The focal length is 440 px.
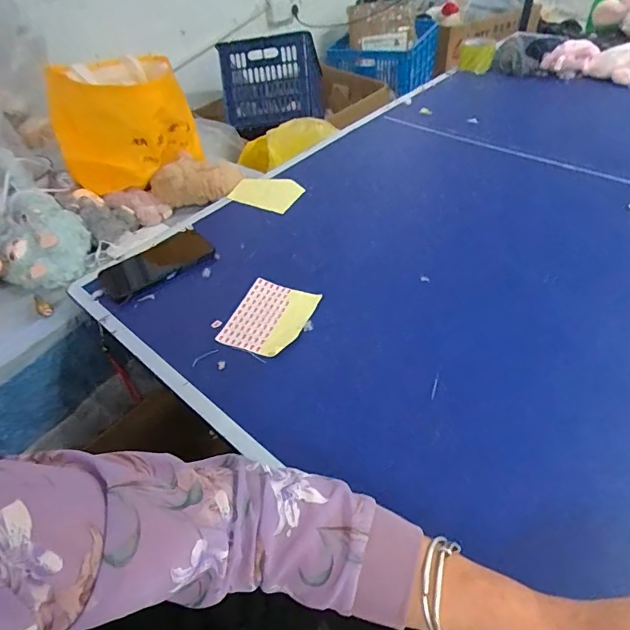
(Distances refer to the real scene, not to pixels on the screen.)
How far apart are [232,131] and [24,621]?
147.4 cm

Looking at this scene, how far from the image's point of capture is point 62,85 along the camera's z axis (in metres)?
0.642

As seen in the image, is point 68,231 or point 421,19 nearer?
point 68,231

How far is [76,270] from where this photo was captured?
67.7cm

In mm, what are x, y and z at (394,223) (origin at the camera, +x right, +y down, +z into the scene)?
(122, -140, 675)

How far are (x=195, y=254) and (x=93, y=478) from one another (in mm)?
446

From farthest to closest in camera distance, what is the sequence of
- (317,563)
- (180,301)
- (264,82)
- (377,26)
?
(377,26) > (264,82) > (180,301) > (317,563)

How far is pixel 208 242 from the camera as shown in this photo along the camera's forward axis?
69.9 centimetres

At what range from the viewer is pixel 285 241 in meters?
0.691

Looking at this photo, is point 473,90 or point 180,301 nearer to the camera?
point 180,301

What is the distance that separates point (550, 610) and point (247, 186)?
28.37 inches

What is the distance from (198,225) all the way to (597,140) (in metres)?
0.880

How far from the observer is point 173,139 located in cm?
77.6

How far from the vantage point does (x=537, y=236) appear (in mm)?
667

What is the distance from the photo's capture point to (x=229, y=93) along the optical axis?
159.1 centimetres

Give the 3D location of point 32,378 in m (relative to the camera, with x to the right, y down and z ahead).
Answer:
(-0.399, 0.090, 0.621)

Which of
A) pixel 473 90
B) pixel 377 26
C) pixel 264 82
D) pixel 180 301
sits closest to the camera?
pixel 180 301

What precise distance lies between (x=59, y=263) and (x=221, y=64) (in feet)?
3.618

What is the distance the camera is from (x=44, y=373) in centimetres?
63.3

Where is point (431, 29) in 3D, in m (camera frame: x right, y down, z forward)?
(0.565, -1.388, 2.135)

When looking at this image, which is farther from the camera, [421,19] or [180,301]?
[421,19]

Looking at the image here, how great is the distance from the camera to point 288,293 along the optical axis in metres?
0.613

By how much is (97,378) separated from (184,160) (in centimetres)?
41.8
